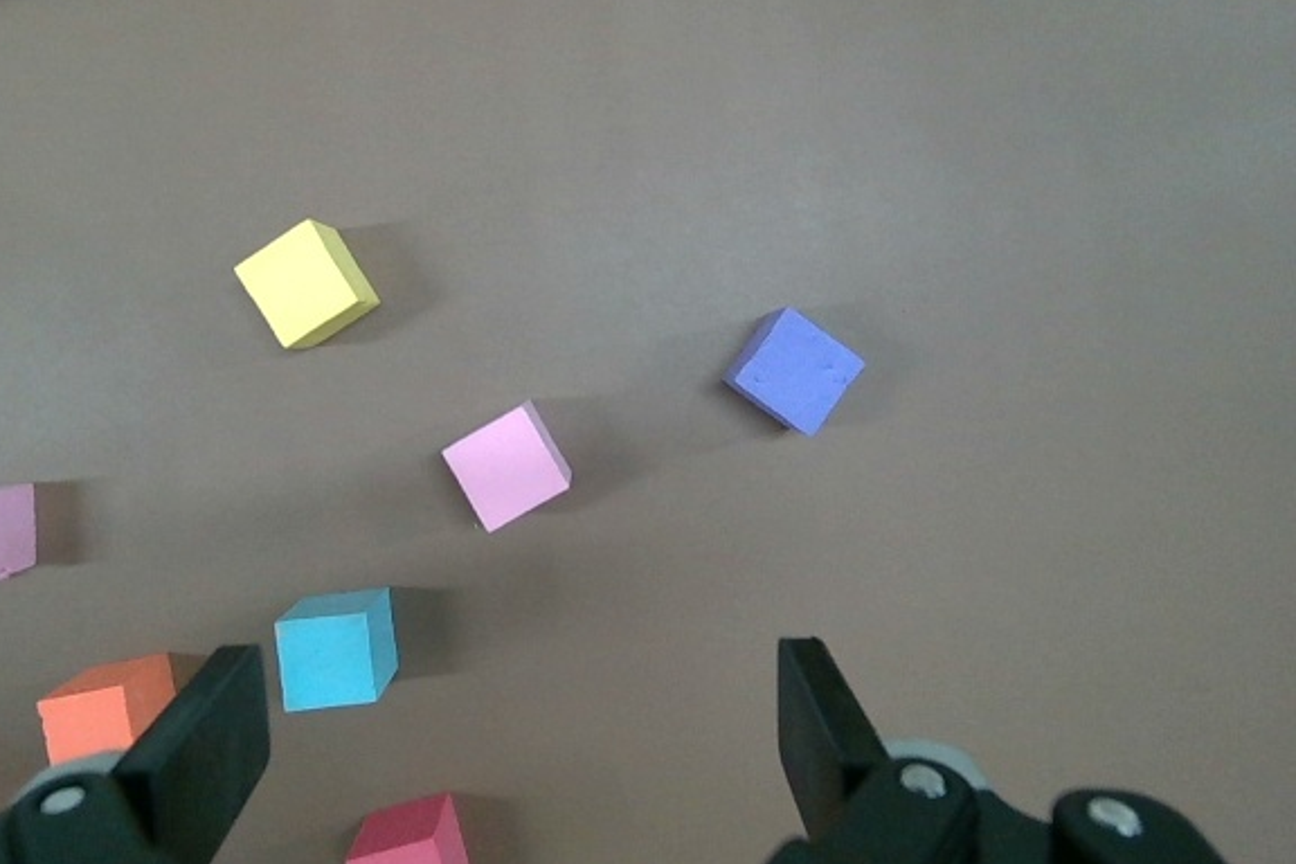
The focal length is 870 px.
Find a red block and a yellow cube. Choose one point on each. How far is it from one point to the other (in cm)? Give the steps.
Red block: pixel (412, 835), depth ≈ 56.3 cm
Yellow cube: pixel (302, 280), depth ≈ 55.7 cm
Offset across the image ≈ 36.8 cm
Depth offset = 56.3 - 55.7 = 0.6 cm
Distance = √(offset across the image² + depth offset²) = √(36.8² + 0.6²) = 36.8 cm
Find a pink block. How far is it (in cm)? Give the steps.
Location: (509, 466)
Opposite edges: (464, 492), (552, 442)
Apparent span = √((552 - 464)² + (492 - 442)²) = 101 px
Real span ≈ 6.4 cm
Depth = focal length × real span / apparent span = 870 × 6.4 / 101 = 55.1 cm
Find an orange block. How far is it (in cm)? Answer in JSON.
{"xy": [93, 714], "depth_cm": 55.9}
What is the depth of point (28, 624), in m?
0.62
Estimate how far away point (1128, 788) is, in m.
0.59
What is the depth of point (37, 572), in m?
0.62
